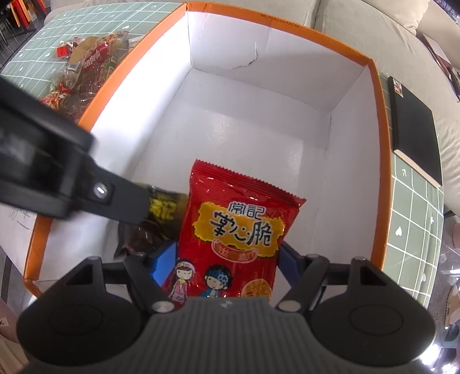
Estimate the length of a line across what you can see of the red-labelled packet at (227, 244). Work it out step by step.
Real size ≈ 6.3 cm
Endpoints: (181, 229), (277, 261)
Size in pixels = √((277 − 181)² + (261 − 229)²) = 101 px
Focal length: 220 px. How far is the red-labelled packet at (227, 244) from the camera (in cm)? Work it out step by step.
Depth = focal length × real size ÷ size in pixels = 220 × 6.3 ÷ 101 = 13.7 cm
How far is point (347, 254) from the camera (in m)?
0.144
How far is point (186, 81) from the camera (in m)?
0.263
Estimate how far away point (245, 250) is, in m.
0.129
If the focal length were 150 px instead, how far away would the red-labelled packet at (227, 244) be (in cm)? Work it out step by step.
Depth = focal length × real size ÷ size in pixels = 150 × 6.3 ÷ 101 = 9.4 cm
